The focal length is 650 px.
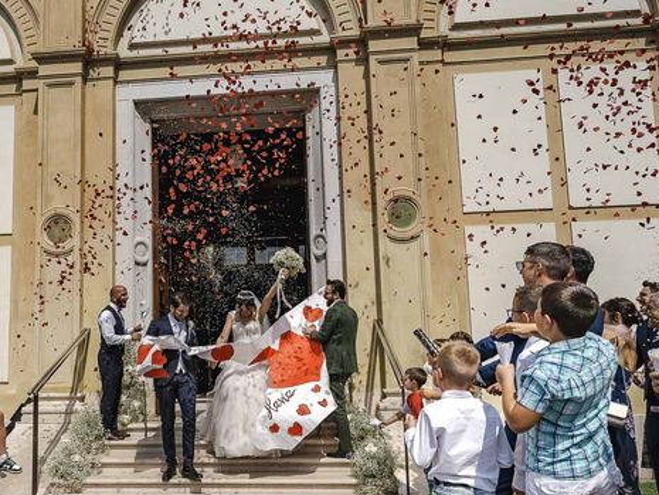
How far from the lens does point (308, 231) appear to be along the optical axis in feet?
30.5

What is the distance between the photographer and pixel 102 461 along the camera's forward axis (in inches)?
270

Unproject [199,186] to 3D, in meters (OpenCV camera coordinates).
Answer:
(-1.97, -0.92, 9.69)

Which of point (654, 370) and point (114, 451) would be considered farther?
point (114, 451)

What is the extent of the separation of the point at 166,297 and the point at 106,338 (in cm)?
195

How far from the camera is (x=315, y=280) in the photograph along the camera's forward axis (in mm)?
8970

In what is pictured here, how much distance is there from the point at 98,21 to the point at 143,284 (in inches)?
155

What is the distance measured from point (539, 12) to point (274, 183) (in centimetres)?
456

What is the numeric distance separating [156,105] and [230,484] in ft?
18.6

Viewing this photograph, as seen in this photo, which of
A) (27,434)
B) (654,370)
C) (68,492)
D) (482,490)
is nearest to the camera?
(654,370)

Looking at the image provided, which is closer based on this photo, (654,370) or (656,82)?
(654,370)

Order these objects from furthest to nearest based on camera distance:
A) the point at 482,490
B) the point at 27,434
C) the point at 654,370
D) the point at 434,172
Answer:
the point at 434,172 > the point at 27,434 > the point at 482,490 > the point at 654,370

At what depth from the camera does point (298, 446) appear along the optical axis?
6.94 m

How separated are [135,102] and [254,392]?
16.2 ft

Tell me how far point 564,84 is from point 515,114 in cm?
77

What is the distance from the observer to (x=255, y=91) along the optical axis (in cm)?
931

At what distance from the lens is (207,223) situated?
32.3 feet

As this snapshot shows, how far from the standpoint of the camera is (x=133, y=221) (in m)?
8.97

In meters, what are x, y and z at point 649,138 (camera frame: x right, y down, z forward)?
(4.27, -1.46, 9.07)

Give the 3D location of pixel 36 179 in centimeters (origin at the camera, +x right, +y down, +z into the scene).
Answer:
(-421, -98, 909)

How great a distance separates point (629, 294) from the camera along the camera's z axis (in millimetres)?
8840

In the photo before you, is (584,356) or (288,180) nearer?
(584,356)

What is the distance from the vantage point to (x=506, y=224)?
29.6 feet
